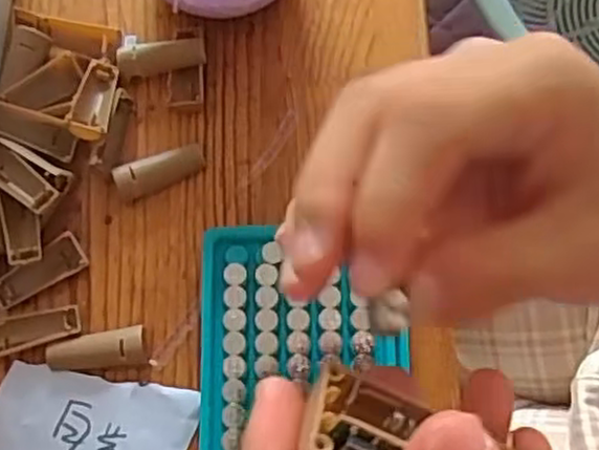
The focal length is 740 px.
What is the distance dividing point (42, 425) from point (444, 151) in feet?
0.947

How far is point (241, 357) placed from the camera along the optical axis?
0.359 metres

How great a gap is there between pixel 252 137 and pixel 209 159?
0.027 m

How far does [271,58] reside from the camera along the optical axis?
43.0 centimetres

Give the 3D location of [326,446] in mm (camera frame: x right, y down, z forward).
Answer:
(5, 42, 140)

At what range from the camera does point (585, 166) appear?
0.165 meters

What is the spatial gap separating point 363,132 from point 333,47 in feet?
0.949

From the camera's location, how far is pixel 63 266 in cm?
38.9

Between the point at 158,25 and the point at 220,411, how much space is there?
228mm

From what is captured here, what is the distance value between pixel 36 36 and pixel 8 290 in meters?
0.140

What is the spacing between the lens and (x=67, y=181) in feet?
1.280

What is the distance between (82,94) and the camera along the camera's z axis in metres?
0.407

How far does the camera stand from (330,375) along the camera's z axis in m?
0.152

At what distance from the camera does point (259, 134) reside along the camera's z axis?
41.7 cm

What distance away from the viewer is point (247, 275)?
371 mm

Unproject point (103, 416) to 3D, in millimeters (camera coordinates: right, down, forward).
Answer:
(-99, 96, 366)

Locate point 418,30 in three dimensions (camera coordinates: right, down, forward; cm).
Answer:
(6.8, -11.2, 43.9)

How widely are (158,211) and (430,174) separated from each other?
0.905 feet
